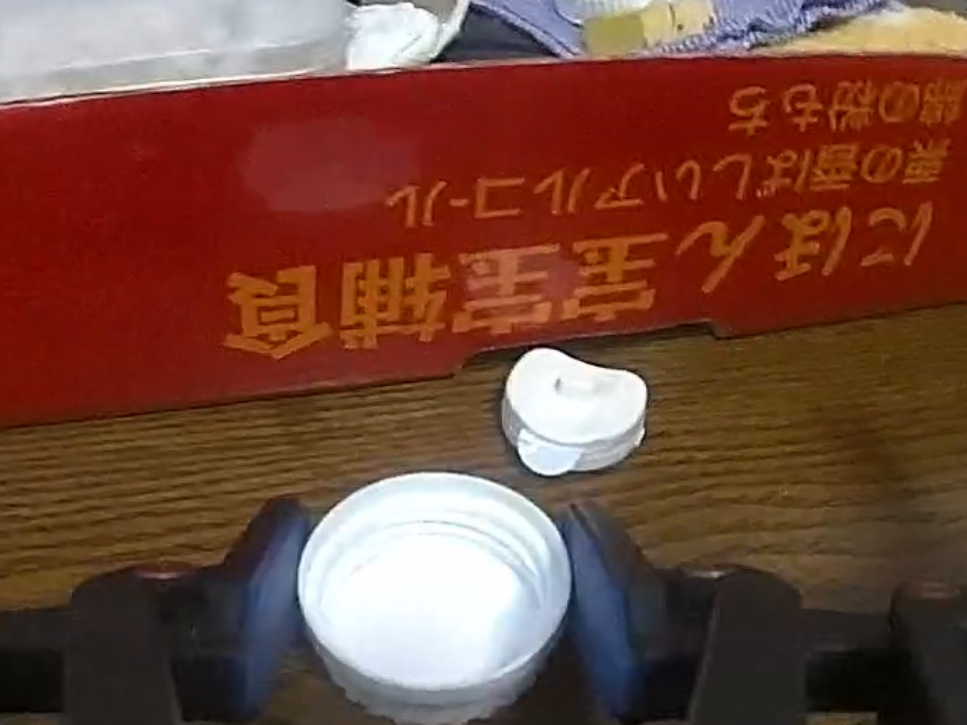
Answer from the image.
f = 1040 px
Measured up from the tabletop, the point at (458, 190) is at 48 mm.
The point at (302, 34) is 75 mm above the tabletop.
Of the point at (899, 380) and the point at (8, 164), the point at (899, 380) is lower.
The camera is 139 mm above the tabletop.
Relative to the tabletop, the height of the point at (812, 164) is 47 mm.
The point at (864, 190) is 40 mm above the tabletop.
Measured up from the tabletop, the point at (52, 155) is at 62 mm.
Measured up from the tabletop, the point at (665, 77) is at 68 mm.
